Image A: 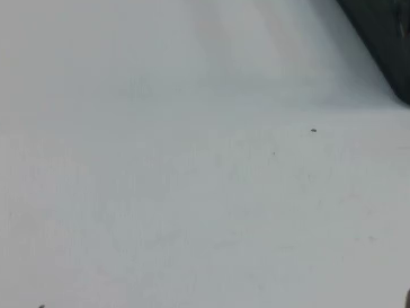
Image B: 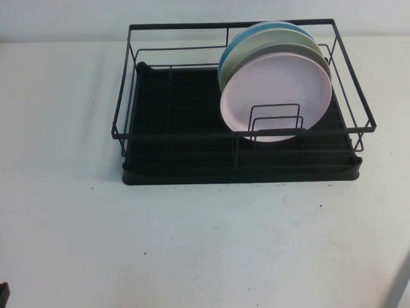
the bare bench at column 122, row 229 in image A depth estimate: 33.7 cm.
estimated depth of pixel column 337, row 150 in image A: 36.9 cm.
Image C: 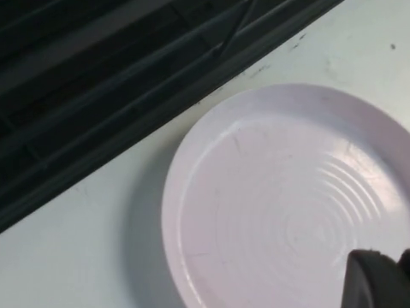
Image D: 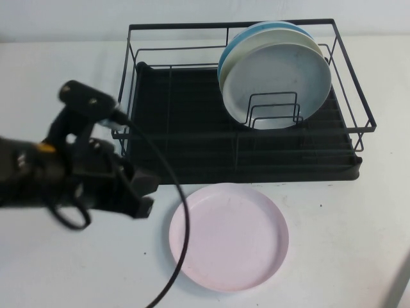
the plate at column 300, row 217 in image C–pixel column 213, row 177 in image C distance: 6.0 cm.
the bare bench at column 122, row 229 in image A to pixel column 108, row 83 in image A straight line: 13.8 cm.
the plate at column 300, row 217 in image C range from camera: 32.5 cm.
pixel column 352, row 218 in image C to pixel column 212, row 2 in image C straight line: 18.4 cm.
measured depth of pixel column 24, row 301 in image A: 30.6 cm.
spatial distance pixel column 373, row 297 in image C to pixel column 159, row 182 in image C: 24.0 cm.
